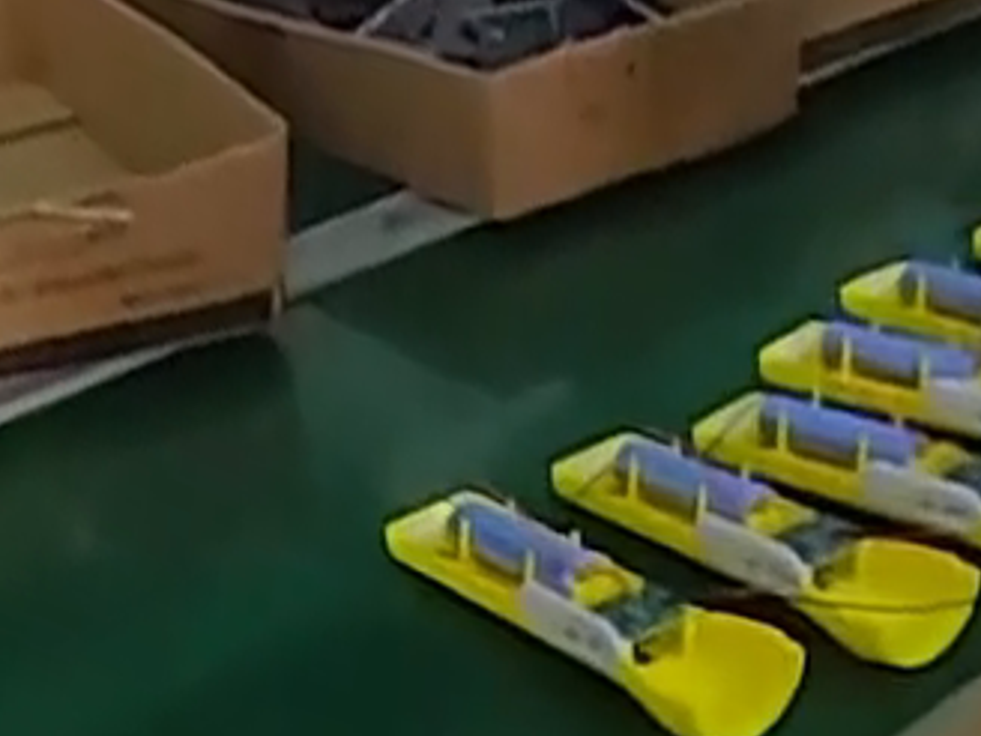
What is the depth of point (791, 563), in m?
0.679
